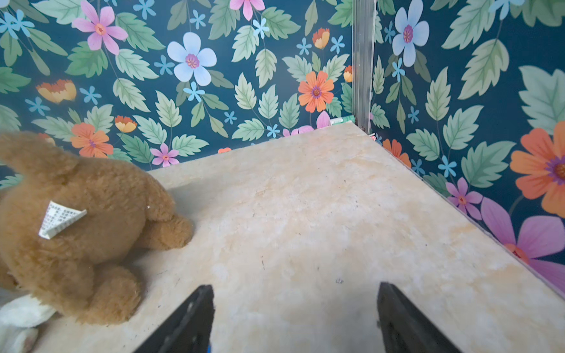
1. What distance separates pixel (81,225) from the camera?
I'd estimate 19.2 centimeters.
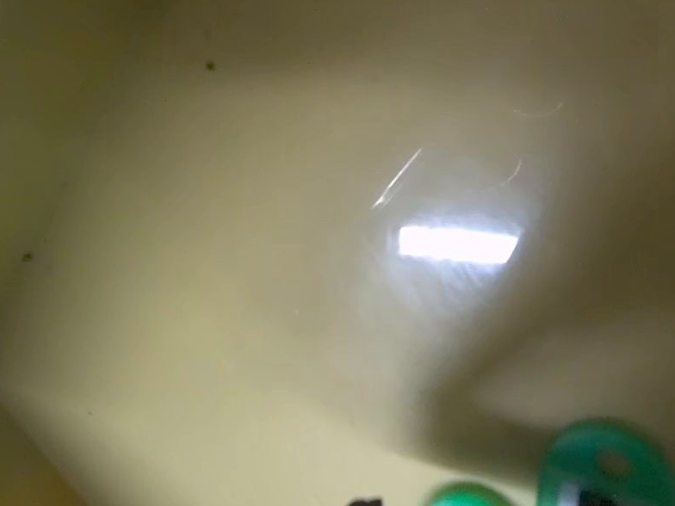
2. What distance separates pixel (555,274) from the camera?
I'd estimate 8.1 centimeters.
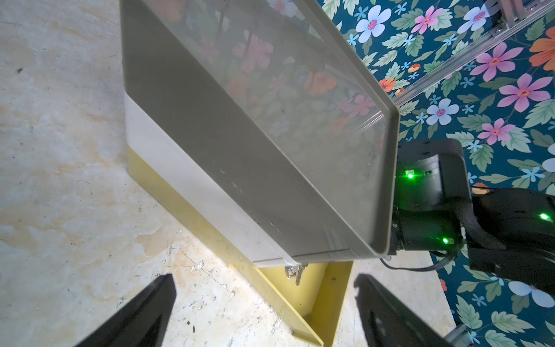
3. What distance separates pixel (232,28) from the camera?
I'd estimate 12.5 centimeters.
